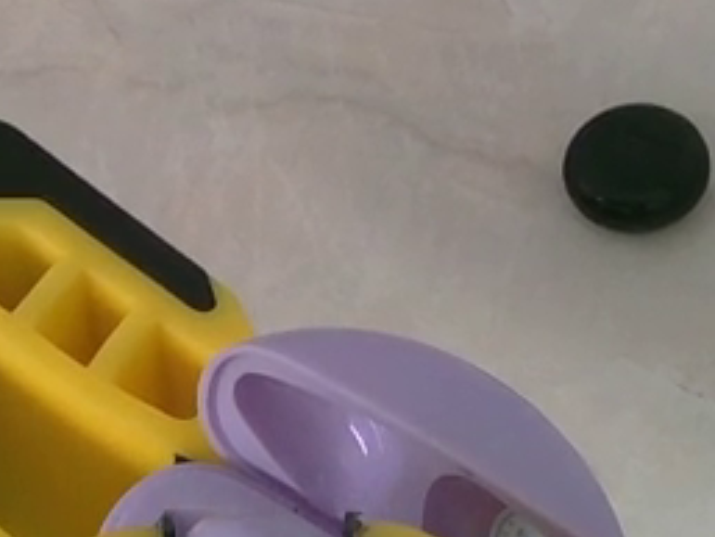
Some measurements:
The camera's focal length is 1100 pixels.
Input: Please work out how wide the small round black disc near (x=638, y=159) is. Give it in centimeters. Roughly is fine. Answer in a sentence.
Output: From the image, the width of the small round black disc near (x=638, y=159) is estimated at 5 cm.
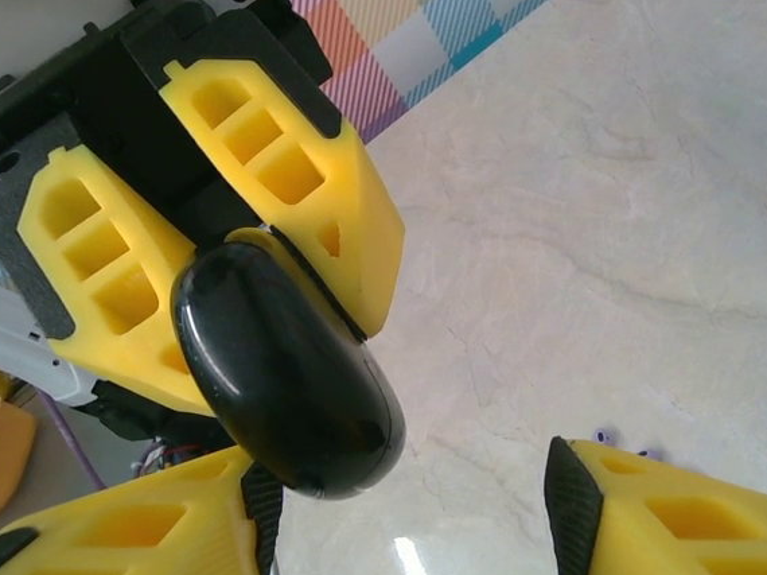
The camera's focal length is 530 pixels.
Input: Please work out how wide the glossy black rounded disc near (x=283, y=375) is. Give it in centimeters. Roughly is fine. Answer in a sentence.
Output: From the image, the width of the glossy black rounded disc near (x=283, y=375) is estimated at 2 cm.
